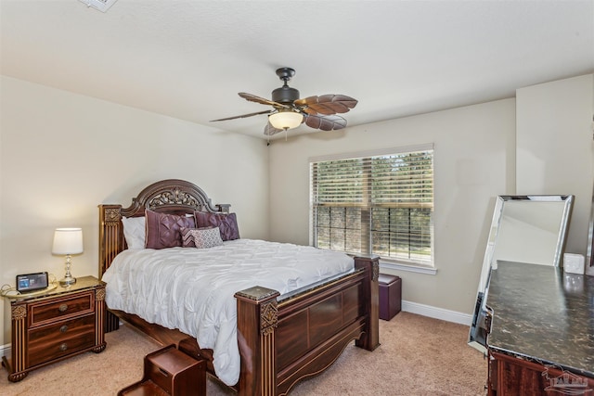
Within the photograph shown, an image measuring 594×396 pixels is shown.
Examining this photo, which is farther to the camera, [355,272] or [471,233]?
[471,233]

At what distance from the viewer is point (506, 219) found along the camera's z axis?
2996 mm

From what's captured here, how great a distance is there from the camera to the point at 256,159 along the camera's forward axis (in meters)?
5.32

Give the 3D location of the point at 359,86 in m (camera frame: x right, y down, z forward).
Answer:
(0.62, -1.11, 2.97)

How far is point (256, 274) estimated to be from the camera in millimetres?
2293

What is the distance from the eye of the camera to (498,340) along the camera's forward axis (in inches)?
40.1

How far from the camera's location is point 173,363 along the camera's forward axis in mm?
1909

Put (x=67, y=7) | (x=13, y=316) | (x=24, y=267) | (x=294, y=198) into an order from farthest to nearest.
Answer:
(x=294, y=198)
(x=24, y=267)
(x=13, y=316)
(x=67, y=7)

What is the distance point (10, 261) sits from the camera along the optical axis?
9.21ft

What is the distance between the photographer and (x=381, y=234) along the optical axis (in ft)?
13.9

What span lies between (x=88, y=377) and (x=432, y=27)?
373 cm

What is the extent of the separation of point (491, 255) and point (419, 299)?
47.2 inches

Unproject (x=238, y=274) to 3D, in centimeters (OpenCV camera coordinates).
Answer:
(-44, 58, 228)

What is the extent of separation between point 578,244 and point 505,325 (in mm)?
2309

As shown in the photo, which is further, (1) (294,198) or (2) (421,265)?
(1) (294,198)

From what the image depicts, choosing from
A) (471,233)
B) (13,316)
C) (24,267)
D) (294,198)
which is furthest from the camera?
(294,198)

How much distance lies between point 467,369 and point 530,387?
6.70 ft

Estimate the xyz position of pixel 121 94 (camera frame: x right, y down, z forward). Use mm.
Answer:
(-1901, -1123, 3227)

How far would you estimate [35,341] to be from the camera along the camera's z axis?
8.29 feet

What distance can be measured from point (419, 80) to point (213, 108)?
2.35m

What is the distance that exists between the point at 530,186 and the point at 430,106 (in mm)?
1374

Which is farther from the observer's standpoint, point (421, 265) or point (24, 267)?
point (421, 265)

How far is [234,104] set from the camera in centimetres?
353
